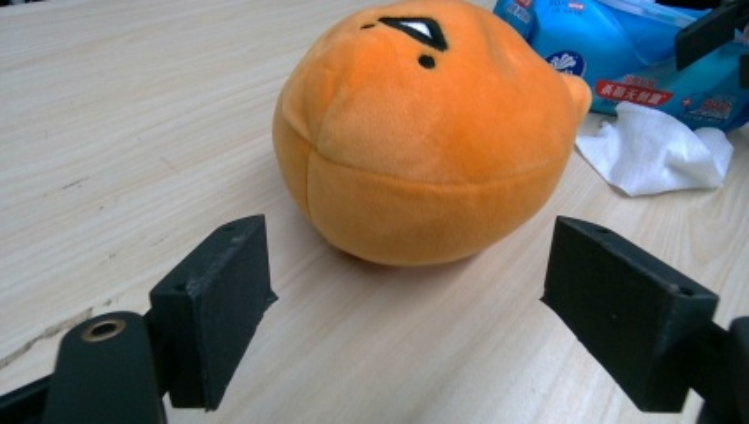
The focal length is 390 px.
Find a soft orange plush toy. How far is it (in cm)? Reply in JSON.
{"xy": [428, 119], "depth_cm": 12.4}
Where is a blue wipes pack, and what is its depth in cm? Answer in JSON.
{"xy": [601, 39], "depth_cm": 28.3}
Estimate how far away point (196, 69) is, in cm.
29.8
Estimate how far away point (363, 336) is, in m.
0.166
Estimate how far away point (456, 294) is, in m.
0.186
